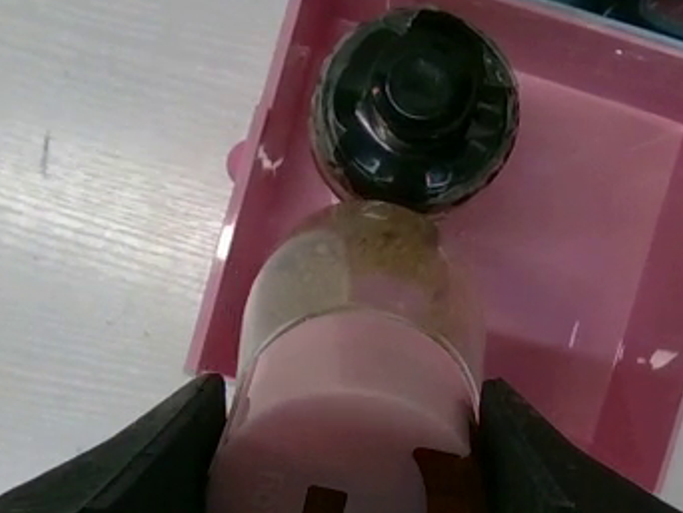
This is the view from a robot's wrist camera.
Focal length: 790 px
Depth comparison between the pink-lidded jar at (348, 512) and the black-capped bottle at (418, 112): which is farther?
the black-capped bottle
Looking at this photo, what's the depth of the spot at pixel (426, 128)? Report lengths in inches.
8.3 in
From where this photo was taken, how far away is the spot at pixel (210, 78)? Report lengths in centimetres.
33.1 cm
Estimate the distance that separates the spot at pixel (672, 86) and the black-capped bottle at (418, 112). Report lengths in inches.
5.3 in
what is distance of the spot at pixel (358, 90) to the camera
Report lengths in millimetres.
215 mm
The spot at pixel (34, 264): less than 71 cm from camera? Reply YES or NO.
YES
